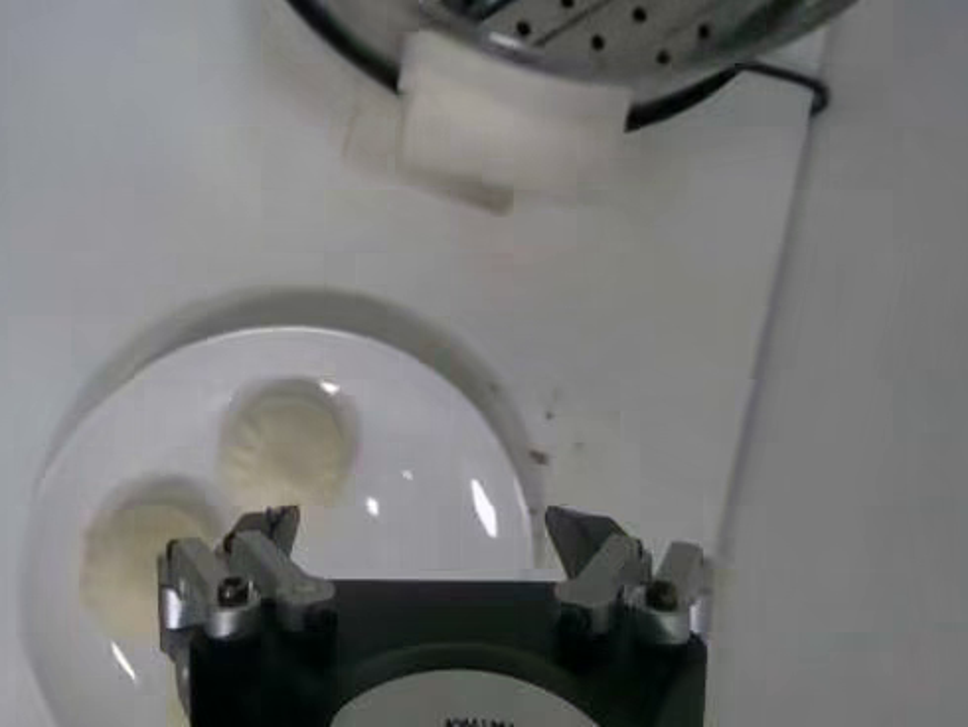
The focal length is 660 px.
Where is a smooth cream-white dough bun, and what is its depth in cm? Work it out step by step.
Pixel: (289, 437)
Opposite edges: (220, 446), (352, 446)
Size in the image = 352 - 220 = 132 px
Physical size ≈ 8.3 cm
Distance from the camera = focal length * physical size / size in the image = 660 * 8.3 / 132 = 41.5 cm
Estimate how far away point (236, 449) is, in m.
0.408
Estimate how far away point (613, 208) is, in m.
0.450
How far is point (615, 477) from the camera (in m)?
0.460
